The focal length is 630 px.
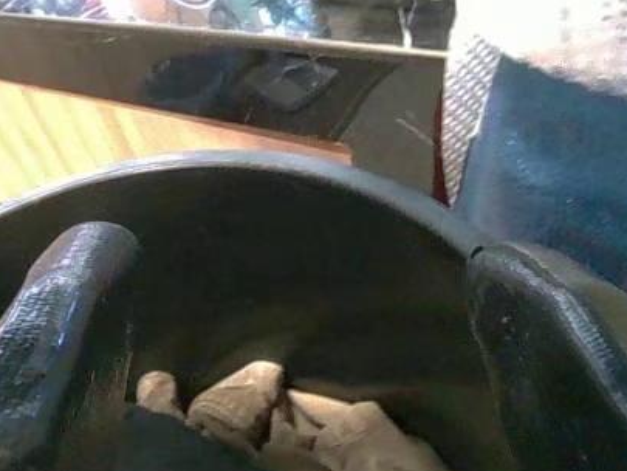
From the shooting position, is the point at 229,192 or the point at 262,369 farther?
the point at 262,369

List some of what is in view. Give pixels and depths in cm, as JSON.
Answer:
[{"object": "crumpled beige cloth", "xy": [324, 436], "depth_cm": 31.2}]

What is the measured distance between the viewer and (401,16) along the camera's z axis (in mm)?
445

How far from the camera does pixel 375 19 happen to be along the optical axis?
1.476 ft

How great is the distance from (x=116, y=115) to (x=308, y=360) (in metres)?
0.450

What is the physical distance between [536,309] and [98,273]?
0.183 ft

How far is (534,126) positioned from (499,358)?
0.218 meters

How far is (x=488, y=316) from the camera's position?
0.324 feet

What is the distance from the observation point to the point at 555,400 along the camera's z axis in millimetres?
79

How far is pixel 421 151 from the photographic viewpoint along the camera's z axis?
0.475 m

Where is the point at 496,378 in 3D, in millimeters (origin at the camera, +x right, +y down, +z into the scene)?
(27, 21, 98)

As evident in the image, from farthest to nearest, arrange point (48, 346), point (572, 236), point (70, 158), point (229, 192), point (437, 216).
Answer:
point (70, 158), point (572, 236), point (229, 192), point (437, 216), point (48, 346)

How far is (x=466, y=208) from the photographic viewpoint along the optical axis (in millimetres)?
387

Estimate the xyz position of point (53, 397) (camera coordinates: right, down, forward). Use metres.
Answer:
(-0.025, 0.016, 0.059)

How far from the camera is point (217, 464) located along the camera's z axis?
0.278m

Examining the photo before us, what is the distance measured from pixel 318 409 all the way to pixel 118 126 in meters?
0.458

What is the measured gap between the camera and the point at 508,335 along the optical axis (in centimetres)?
9.2

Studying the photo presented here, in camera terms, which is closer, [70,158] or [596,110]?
[596,110]
